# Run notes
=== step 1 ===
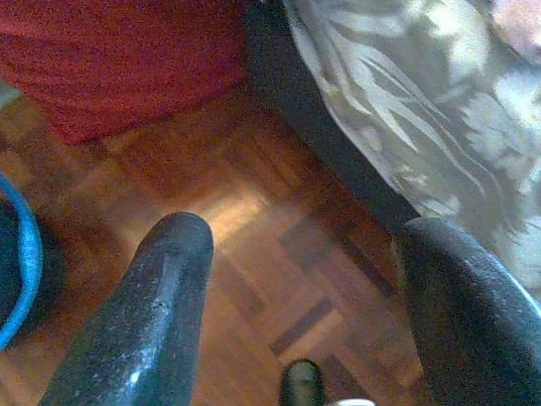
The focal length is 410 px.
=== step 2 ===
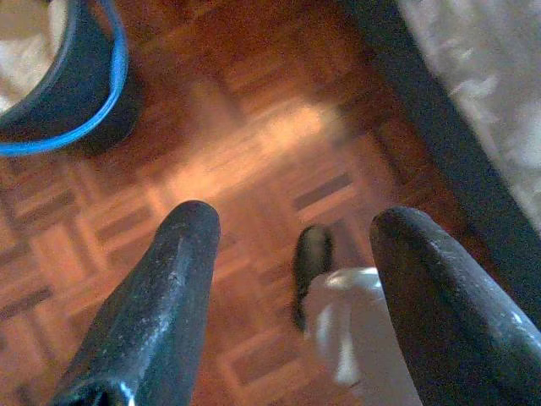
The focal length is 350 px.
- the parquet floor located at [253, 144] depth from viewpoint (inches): 26.9
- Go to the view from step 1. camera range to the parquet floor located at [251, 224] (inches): 27.8
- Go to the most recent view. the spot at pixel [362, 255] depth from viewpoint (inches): 26.2
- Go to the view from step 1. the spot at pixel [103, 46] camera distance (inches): 21.8
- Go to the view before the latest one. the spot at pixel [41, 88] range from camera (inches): 22.9
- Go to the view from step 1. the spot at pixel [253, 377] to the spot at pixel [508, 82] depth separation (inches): 13.2
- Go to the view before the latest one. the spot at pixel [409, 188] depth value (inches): 19.7
